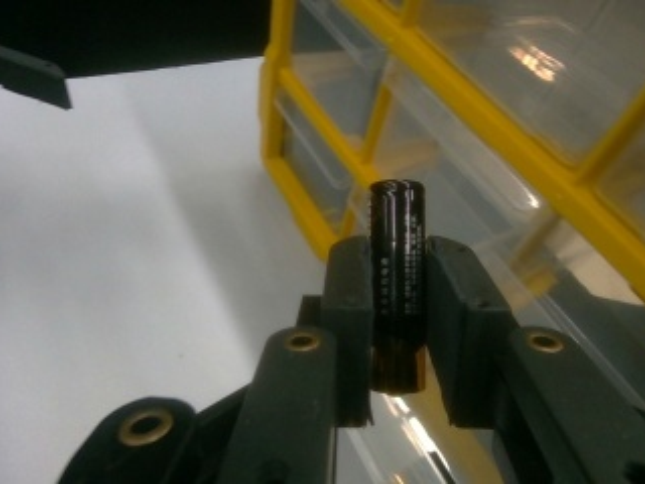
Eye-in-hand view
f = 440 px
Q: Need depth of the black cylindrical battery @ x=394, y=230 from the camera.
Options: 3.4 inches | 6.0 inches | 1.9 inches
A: 3.4 inches
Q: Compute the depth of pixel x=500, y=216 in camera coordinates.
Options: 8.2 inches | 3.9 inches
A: 8.2 inches
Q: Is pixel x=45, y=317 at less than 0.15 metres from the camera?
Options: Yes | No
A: No
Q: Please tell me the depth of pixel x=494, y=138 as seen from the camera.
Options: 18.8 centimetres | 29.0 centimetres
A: 18.8 centimetres
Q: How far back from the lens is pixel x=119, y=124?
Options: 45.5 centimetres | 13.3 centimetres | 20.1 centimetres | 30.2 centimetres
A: 45.5 centimetres
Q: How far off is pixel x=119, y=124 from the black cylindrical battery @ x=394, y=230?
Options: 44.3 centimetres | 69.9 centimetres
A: 44.3 centimetres
